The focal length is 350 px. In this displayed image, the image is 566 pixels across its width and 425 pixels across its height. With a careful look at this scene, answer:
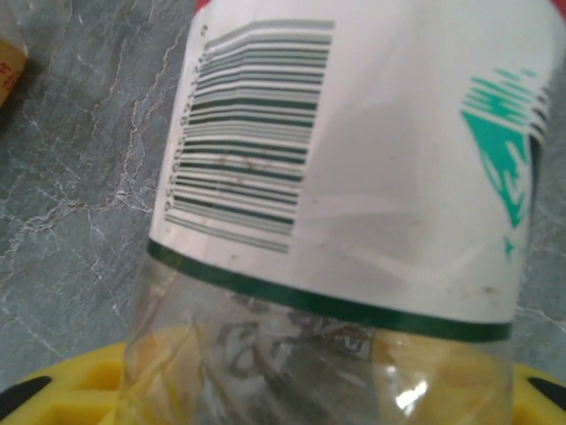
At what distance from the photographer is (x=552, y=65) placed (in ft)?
0.329

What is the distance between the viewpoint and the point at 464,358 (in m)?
0.074

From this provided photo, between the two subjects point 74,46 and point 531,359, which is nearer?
point 531,359

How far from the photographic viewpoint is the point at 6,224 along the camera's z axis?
0.116 meters

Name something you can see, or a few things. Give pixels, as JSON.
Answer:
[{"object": "clear bottle", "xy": [354, 176]}]

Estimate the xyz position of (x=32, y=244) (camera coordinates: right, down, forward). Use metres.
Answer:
(-0.085, 0.012, 0.115)

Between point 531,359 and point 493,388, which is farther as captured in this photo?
point 531,359

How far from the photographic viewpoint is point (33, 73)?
12.1 cm

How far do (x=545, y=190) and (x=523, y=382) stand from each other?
0.062 meters

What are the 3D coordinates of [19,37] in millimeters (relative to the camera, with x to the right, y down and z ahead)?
(-94, -61, 121)

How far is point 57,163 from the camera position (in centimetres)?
11.7

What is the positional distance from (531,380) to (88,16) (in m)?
0.163

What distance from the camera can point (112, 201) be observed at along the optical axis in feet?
0.372

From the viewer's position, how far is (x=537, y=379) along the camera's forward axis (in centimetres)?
6.3

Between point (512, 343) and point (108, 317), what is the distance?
0.399 ft

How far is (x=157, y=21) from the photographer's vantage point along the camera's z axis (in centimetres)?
11.8

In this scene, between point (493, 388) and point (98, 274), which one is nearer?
point (493, 388)

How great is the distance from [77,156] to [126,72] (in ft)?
0.109
